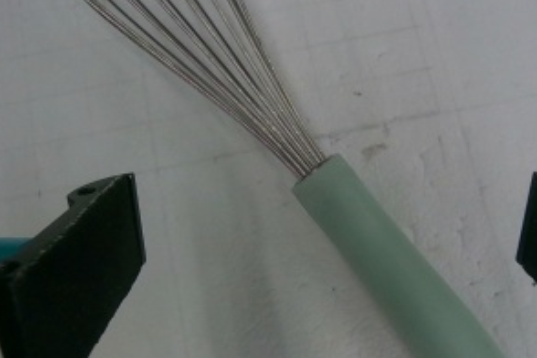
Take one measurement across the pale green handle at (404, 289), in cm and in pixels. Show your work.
True size ≈ 2.3 cm
Endpoints: (382, 308), (432, 268)
Apparent size = √((432 − 382)² + (308 − 268)²) = 64 px
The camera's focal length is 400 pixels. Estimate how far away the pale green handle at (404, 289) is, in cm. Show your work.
Distance = focal length × true size ÷ apparent size = 400 × 2.3 ÷ 64 = 14.4 cm
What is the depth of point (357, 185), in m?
0.144
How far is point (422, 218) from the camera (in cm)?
15.9
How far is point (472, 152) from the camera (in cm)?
16.4
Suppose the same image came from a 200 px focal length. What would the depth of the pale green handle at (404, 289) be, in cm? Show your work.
Distance = focal length × true size ÷ apparent size = 200 × 2.3 ÷ 64 = 7.2 cm
